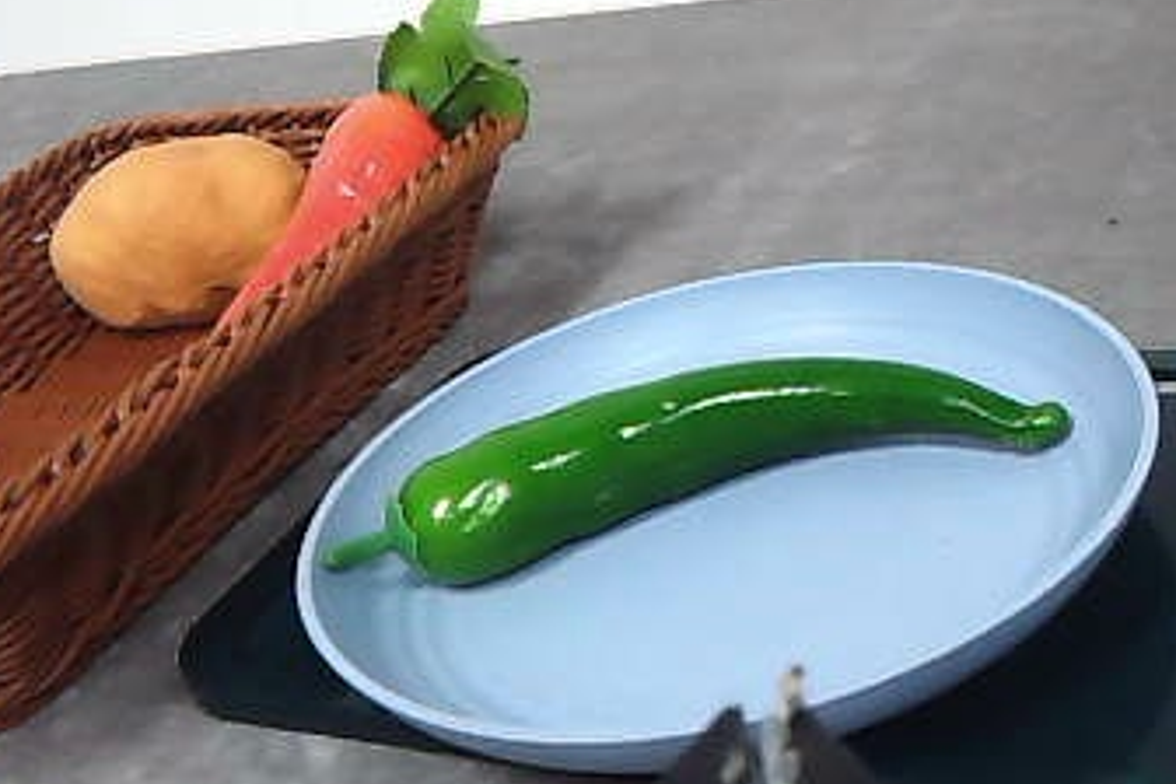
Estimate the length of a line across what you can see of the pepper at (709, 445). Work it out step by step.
Actual size ≈ 14.6 cm
Edges: (386, 522), (975, 383)
Apparent size = √((975 − 386)² + (522 − 383)²) = 605 px
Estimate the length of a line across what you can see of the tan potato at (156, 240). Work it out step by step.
Actual size ≈ 7.9 cm
Edges: (96, 318), (240, 133)
Apparent size = √((240 − 96)² + (318 − 133)²) = 234 px
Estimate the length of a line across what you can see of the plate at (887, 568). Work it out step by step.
Actual size ≈ 19.0 cm
Edges: (298, 601), (1156, 429)
Apparent size = √((1156 − 298)² + (601 − 429)²) = 875 px
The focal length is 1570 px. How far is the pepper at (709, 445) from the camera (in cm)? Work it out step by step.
Depth = focal length × actual size / apparent size = 1570 × 14.6 / 605 = 37.9 cm
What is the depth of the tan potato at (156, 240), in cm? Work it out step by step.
Depth = focal length × actual size / apparent size = 1570 × 7.9 / 234 = 53.0 cm
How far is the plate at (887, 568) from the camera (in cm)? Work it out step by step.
Depth = focal length × actual size / apparent size = 1570 × 19.0 / 875 = 34.1 cm
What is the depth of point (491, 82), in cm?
50.0
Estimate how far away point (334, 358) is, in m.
0.468
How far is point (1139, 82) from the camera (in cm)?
58.7
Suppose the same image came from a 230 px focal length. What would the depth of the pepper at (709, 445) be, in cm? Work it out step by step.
Depth = focal length × actual size / apparent size = 230 × 14.6 / 605 = 5.6 cm
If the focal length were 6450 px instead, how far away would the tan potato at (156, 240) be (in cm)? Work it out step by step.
Depth = focal length × actual size / apparent size = 6450 × 7.9 / 234 = 217.8 cm
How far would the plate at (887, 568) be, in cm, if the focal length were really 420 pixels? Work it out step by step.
Depth = focal length × actual size / apparent size = 420 × 19.0 / 875 = 9.1 cm
